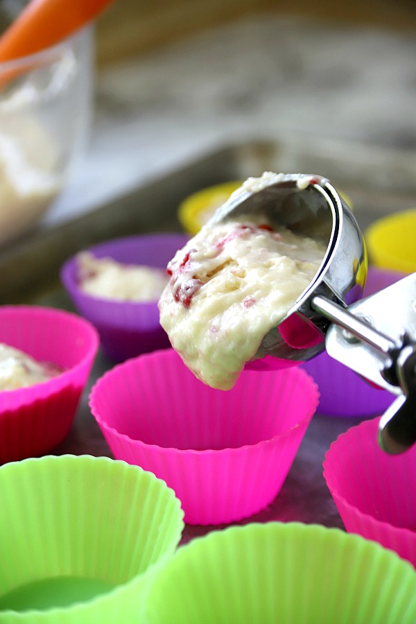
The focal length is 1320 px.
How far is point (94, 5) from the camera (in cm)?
48.9
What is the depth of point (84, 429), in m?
0.45
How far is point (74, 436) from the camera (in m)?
0.45
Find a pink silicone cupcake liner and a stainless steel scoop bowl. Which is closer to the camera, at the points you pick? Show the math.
Pink silicone cupcake liner: pixel (206, 432), depth ≈ 43.7 cm
Stainless steel scoop bowl: pixel (335, 265), depth ≈ 35.6 cm
Comparison: 35.6 < 43.7
Closer to the camera: stainless steel scoop bowl
